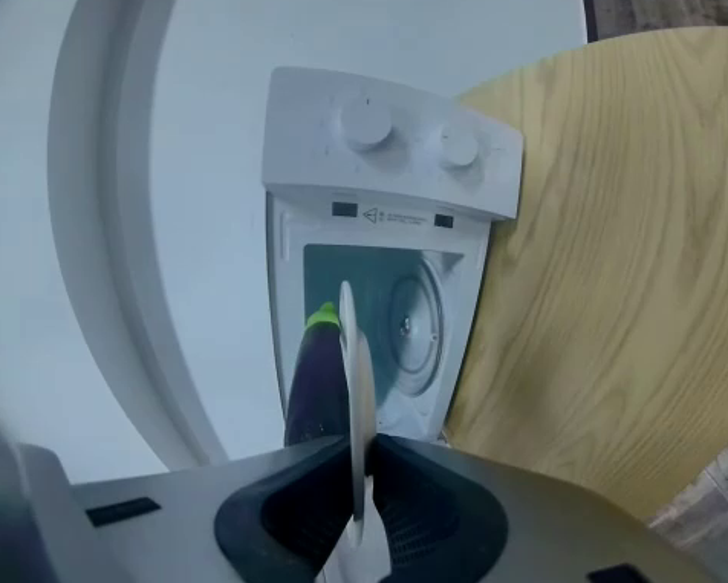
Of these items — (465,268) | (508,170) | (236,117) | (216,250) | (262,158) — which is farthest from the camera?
(216,250)

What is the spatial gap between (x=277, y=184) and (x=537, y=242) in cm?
24.7

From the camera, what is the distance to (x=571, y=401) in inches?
6.14

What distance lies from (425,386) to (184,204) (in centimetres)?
60.4

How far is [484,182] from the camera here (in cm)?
19.6

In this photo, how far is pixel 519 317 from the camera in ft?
0.753

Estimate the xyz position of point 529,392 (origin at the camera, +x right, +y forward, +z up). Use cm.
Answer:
(18.2, 20.5, -10.6)

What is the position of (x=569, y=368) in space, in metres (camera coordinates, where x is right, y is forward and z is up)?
(0.191, 0.164, -0.066)

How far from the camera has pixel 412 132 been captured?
16.4 centimetres

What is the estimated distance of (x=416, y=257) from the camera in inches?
14.04

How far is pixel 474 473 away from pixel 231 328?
2.094 ft

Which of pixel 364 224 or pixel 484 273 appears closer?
pixel 364 224

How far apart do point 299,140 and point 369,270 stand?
34.0 cm

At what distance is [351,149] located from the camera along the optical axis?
0.159 meters

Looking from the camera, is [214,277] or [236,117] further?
[214,277]

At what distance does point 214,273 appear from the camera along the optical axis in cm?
50.0

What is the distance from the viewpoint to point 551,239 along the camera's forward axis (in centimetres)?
19.0

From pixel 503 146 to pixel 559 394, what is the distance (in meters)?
0.247

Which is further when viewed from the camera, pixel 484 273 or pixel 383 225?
pixel 484 273

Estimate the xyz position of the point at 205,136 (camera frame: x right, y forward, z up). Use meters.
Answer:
(-0.324, 0.386, 0.328)

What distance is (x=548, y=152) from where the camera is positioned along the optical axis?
7.18 inches

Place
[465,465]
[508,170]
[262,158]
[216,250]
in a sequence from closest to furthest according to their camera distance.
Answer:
[465,465] → [262,158] → [508,170] → [216,250]
